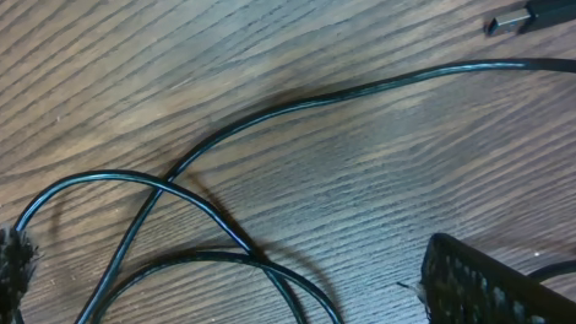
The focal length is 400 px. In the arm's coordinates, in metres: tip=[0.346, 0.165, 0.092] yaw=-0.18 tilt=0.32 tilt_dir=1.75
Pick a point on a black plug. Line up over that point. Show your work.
Black plug: at (560, 7)
Spot straight below the gripper: (256, 151)
Offset right in the image ~ 0.125 m
Offset up in the image ~ 0.066 m
Image right, in the arm's axes = (cos(yaw), sin(yaw)) = (cos(-0.18), sin(-0.18)) = (0.984, -0.179)
Image up, in the arm's axes = (-sin(yaw), cos(yaw)) = (0.179, 0.984)
Move = offset right * image right + offset up * image up = 0.125 * (0.984, -0.179) + 0.066 * (0.179, 0.984) = (0.135, 0.043) m
Goal = tip + move = (0.346, 0.165) + (0.135, 0.043) = (0.481, 0.208) m
Length of the move = sqrt(0.135**2 + 0.043**2) = 0.142 m
Lined up before moving (within 0.02 m)? 0.142 >= 0.02, so no
